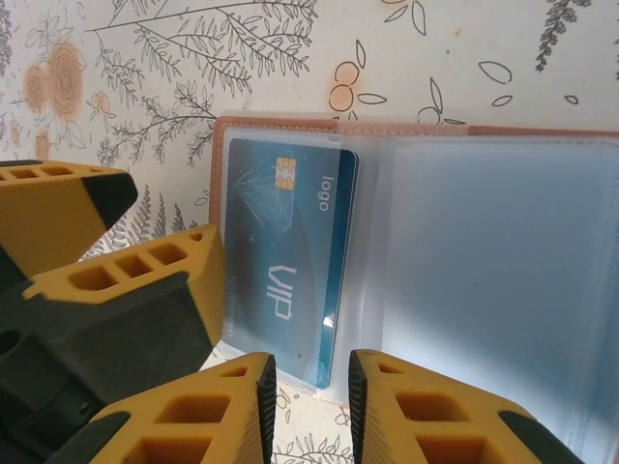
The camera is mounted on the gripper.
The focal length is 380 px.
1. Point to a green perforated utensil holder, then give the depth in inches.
This image doesn't seem to have a green perforated utensil holder in it.
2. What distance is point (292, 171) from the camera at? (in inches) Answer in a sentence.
Point (292, 171) lies at roughly 5.3 inches from the camera.
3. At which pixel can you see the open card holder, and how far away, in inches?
(417, 242), 4.8 inches
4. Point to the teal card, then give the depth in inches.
(286, 250), 5.5 inches
